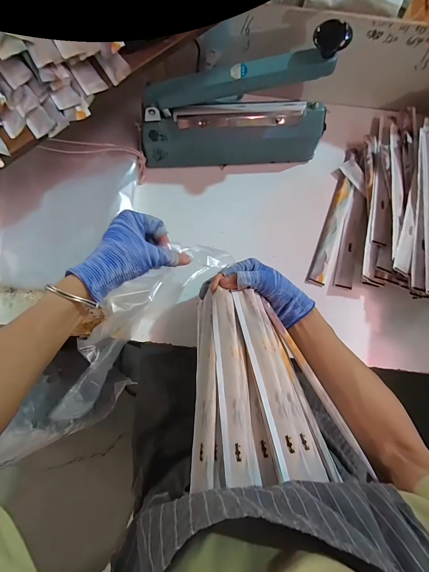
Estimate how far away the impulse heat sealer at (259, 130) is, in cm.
41.4
